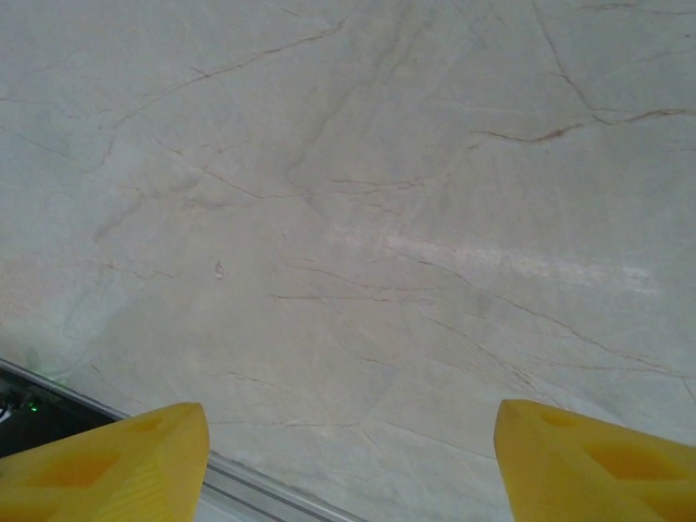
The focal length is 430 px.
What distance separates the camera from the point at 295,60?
14.5 cm

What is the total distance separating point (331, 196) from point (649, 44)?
0.340 ft

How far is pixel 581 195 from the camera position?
12.5 centimetres

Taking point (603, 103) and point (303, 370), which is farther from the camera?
point (303, 370)

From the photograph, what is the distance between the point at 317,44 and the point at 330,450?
20.8 cm

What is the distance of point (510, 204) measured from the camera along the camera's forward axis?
0.135 metres

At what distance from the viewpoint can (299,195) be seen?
0.170 m

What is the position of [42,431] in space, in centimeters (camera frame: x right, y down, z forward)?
(-27.0, 15.2, 38.1)

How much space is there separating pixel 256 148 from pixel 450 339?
10.9 cm

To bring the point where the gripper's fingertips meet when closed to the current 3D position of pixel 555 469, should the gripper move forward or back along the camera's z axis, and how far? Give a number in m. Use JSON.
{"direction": "back", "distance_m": 0.025}

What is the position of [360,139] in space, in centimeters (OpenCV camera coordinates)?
(0.6, -4.2, 14.8)

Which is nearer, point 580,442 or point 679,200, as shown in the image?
point 580,442

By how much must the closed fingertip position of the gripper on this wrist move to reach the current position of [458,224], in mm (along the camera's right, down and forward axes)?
(38, -48, 54)

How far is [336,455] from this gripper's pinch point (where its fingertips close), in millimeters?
169

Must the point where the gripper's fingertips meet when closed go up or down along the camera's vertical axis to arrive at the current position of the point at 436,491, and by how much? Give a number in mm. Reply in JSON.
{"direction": "down", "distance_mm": 83}

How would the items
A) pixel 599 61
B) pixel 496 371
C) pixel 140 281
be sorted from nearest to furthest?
1. pixel 599 61
2. pixel 496 371
3. pixel 140 281

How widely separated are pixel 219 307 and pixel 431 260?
0.124 m

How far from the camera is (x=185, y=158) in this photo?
0.189 meters

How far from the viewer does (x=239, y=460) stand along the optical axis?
0.987 ft

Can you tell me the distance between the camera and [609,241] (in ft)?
0.417

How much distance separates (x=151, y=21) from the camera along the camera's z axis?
163 mm

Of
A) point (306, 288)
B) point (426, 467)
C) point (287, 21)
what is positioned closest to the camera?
point (287, 21)

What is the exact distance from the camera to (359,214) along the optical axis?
162mm

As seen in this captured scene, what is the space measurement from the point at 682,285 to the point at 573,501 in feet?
0.307

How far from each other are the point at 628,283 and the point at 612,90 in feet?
0.189

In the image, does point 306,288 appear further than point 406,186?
Yes

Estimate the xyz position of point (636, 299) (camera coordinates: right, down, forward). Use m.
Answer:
(0.091, 0.012, 0.131)
